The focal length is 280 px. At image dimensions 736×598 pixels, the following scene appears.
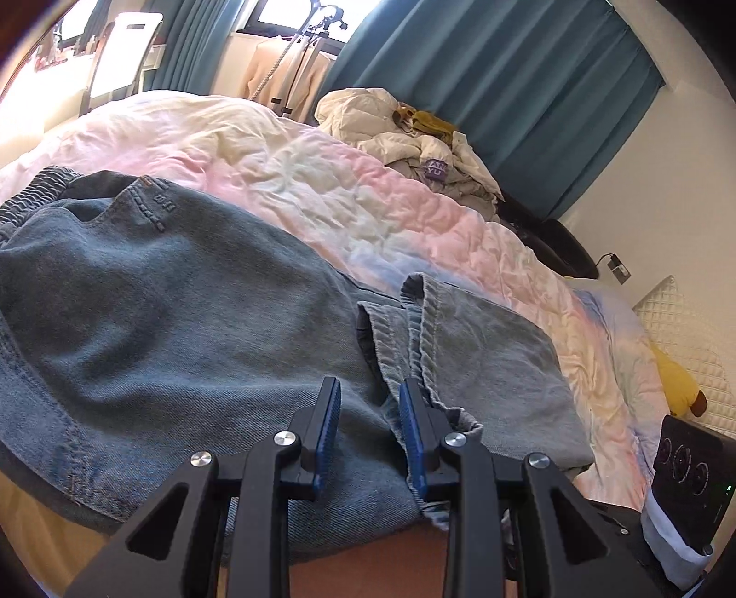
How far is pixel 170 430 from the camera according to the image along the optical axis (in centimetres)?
9.6

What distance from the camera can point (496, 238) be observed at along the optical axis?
23.92 inches

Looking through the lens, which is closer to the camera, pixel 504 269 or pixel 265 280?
pixel 265 280

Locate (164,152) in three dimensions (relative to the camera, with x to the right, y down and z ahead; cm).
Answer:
(-26.7, -21.3, 25.2)

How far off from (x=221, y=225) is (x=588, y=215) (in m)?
2.084

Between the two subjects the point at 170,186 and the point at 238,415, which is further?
the point at 170,186

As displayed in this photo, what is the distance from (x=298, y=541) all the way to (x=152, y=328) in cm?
12.8

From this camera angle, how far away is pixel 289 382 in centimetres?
16.4

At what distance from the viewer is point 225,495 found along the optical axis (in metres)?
0.062

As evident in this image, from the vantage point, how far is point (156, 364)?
0.382 ft

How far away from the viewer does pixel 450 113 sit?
1185mm

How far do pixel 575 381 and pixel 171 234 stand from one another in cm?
68.4

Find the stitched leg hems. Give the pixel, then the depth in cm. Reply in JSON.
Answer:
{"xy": [414, 313], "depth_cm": 23.8}

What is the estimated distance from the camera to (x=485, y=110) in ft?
3.739

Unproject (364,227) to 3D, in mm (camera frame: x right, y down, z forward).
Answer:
(-4, -124, 390)

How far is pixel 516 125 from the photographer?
1.169 metres

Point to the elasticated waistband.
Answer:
(32,193)

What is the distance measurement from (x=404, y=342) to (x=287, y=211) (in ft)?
0.708

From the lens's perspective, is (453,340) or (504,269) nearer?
(453,340)
